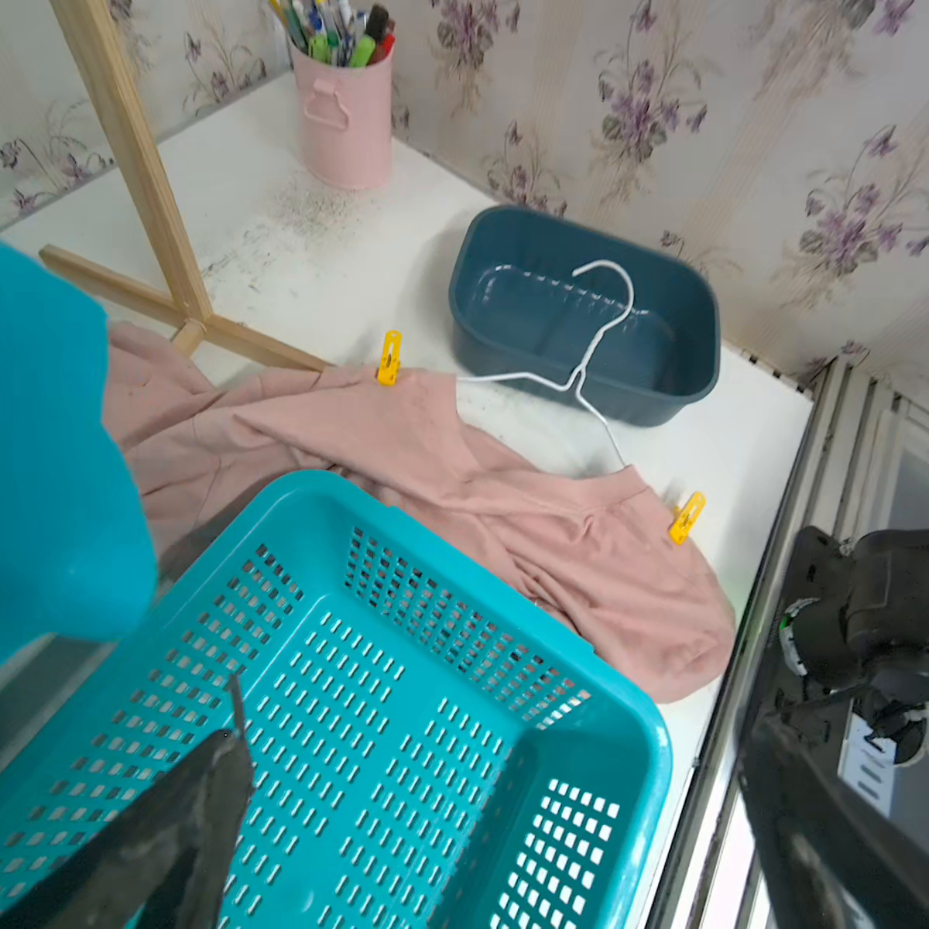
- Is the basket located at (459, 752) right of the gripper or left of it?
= left
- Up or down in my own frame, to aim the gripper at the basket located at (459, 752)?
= down
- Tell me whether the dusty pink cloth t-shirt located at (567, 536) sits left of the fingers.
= no
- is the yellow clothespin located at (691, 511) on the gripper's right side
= yes
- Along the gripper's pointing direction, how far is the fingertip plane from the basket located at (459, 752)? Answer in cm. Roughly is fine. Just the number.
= 16
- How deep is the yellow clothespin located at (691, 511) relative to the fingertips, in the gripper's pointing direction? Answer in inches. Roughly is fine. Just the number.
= 12
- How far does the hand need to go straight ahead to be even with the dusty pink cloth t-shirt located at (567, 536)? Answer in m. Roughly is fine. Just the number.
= 0.26
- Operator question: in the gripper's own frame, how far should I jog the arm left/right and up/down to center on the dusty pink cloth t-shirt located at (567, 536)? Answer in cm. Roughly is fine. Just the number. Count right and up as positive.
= [5, -14]
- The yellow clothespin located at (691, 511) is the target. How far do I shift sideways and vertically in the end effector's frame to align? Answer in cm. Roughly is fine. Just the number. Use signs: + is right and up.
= [16, -15]
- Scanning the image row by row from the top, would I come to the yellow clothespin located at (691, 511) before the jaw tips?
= yes
